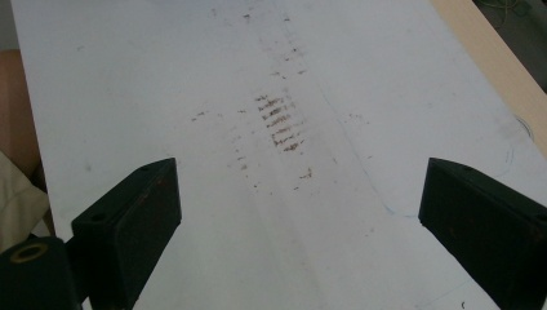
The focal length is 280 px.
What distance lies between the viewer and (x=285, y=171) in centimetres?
29.2

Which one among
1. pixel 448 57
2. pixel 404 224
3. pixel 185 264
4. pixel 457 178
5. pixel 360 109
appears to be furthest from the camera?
pixel 448 57

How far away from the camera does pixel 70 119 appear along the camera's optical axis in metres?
0.297

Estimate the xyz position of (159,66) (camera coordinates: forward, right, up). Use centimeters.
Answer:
(32.2, -13.1, 10.1)

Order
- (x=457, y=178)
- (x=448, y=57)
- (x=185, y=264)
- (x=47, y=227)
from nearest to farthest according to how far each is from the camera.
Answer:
(x=457, y=178) → (x=185, y=264) → (x=448, y=57) → (x=47, y=227)

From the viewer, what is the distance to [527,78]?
1.191 ft

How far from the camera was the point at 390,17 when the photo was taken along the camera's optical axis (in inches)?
14.50

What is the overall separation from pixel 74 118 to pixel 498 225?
0.357m

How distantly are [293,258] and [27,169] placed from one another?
0.447 metres

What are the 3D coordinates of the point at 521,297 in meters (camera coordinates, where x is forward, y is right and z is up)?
(0.064, 0.057, -0.033)

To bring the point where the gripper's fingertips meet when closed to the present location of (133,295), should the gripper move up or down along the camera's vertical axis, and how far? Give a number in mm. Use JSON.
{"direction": "down", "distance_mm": 28}

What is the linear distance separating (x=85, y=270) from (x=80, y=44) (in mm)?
356

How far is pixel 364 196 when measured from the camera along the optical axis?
0.949ft

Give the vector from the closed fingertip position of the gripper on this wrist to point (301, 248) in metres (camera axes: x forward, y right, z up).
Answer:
(0.157, 0.018, -0.084)

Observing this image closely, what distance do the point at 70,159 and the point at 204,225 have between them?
15.4cm

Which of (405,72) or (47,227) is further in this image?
(47,227)

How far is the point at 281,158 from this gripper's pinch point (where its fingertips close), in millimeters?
184

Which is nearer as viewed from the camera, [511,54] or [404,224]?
[404,224]

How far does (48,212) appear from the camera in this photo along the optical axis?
0.475 metres

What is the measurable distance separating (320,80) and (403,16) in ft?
0.517

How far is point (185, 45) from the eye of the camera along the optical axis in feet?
1.092

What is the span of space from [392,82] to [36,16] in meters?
0.436

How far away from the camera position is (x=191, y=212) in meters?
0.273

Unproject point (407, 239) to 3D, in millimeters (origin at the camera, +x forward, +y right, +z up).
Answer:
(278, 133, -85)

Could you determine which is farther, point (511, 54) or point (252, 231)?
point (511, 54)

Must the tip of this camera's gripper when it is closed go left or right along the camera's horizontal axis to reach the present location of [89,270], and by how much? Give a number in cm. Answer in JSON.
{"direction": "left", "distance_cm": 5.1}

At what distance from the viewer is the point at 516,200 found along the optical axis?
0.068 metres
